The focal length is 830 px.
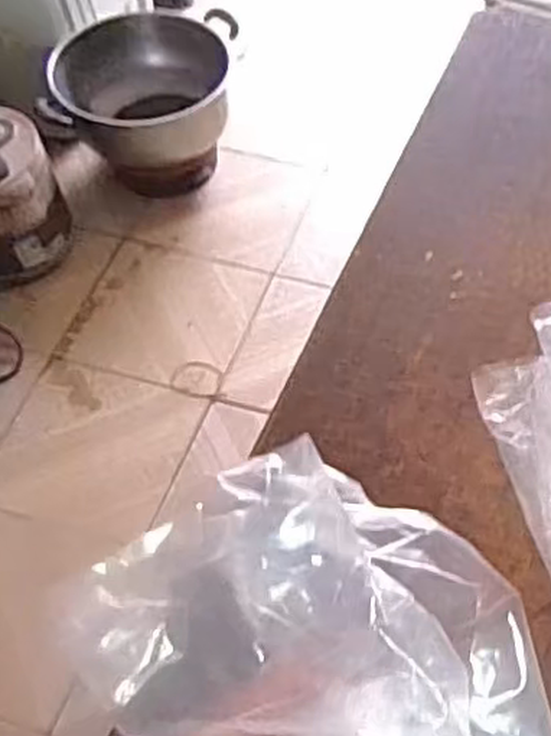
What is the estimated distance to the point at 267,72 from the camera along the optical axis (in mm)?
1949

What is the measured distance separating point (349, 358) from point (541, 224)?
0.156m

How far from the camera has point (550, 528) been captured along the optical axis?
0.366 metres

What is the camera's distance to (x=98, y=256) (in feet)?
5.405

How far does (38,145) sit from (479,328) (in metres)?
1.218

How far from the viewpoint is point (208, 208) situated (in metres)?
1.734

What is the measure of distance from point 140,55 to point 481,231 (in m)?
1.328

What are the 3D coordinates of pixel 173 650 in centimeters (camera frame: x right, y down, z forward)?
(-3.1, 8.7, 24.9)

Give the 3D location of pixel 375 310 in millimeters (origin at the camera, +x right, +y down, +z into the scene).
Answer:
(58, -29, 474)

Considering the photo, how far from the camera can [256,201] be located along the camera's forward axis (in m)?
1.727

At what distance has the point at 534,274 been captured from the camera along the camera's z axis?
0.487 meters

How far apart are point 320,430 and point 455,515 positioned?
0.082 meters

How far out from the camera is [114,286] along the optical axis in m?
1.617

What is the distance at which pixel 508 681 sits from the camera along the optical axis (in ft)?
0.871

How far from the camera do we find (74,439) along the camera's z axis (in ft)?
4.667

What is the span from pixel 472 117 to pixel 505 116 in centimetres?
2.2

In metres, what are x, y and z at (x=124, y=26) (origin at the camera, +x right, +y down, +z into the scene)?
(-0.251, -0.587, 1.685)
